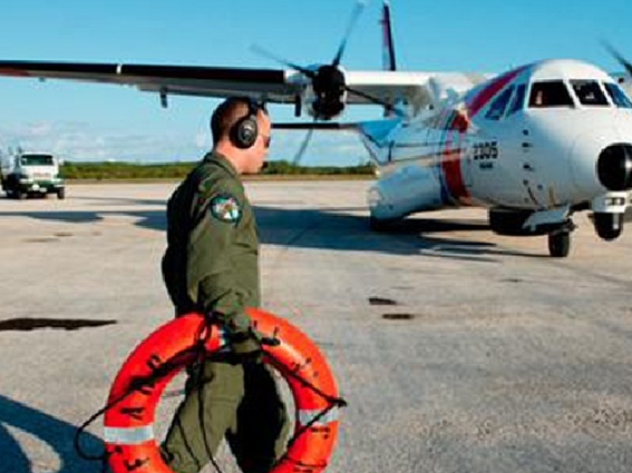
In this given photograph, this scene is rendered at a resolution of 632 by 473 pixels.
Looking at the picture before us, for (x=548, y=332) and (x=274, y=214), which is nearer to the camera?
(x=548, y=332)

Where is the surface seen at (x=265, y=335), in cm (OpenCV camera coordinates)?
(-20, 40, 336)

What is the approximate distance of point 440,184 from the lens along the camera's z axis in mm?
16276

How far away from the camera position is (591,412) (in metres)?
5.10

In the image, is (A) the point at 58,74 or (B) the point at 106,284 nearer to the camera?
(B) the point at 106,284

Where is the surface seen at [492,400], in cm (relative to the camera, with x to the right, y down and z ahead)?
(118, 110, 544)

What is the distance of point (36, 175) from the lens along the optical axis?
131ft

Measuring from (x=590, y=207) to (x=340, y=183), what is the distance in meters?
55.9

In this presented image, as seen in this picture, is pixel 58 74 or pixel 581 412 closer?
pixel 581 412

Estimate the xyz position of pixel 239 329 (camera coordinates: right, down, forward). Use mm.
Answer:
(-298, 367, 3264)

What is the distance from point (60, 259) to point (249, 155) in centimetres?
1157

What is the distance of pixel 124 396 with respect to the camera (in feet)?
10.8

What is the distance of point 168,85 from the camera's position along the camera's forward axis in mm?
21261

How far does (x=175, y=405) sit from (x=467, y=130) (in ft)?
33.9

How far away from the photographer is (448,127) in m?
15.9

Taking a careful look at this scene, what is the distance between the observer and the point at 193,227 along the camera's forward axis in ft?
10.9

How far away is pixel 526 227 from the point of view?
1310cm

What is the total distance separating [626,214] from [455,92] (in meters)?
5.99

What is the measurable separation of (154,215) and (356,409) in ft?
75.5

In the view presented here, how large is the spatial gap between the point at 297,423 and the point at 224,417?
12.1 inches

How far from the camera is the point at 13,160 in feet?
137

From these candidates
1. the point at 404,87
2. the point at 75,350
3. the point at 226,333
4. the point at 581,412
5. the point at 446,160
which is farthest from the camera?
the point at 404,87

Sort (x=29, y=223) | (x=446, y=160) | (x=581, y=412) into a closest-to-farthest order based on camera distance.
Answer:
(x=581, y=412) → (x=446, y=160) → (x=29, y=223)
